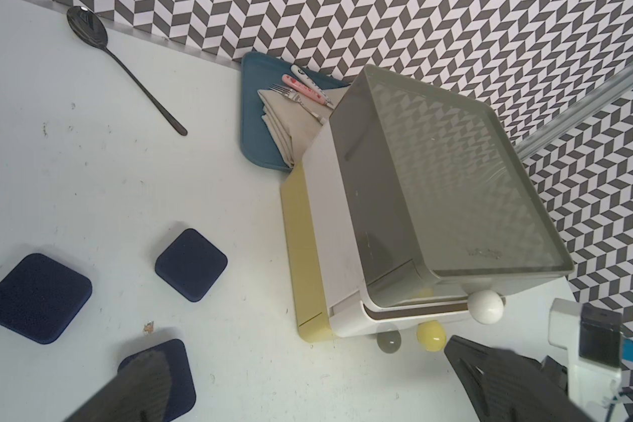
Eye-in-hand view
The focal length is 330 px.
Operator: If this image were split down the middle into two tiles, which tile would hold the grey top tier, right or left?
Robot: right
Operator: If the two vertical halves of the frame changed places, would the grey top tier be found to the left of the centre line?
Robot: yes
